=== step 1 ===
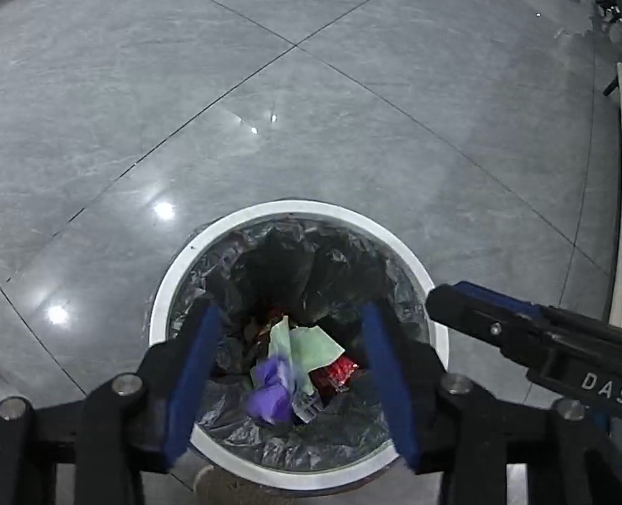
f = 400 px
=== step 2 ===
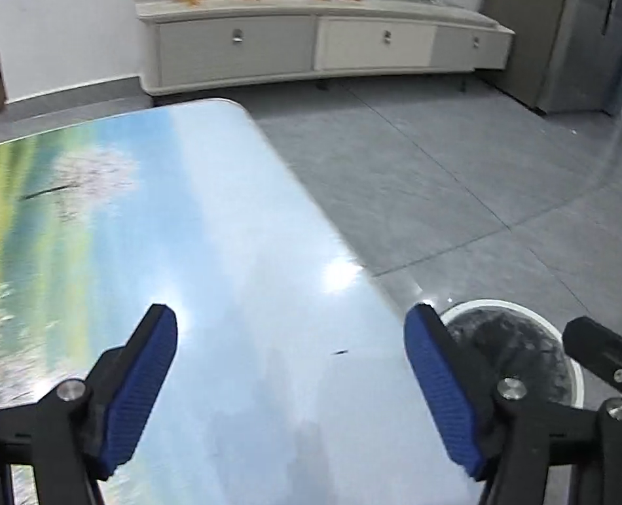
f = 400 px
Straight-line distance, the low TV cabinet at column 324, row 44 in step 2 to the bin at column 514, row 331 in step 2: 127.8 cm.
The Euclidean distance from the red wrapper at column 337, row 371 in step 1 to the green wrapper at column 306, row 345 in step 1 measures 4.4 cm.
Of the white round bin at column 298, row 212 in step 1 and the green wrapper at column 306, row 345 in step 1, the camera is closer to the white round bin.
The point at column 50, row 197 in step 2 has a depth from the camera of 31.5 cm.
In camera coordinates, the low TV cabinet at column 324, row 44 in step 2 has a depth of 138.5 cm.
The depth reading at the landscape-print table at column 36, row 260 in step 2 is 26.4 cm.
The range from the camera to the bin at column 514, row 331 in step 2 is 51.9 cm.
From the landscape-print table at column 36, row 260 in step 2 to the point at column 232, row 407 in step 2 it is 19.4 cm.
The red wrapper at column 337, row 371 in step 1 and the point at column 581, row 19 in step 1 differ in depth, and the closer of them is the red wrapper at column 337, row 371 in step 1.
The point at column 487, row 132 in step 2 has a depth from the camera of 157.2 cm.
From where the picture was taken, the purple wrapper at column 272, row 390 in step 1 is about 36.3 cm away.
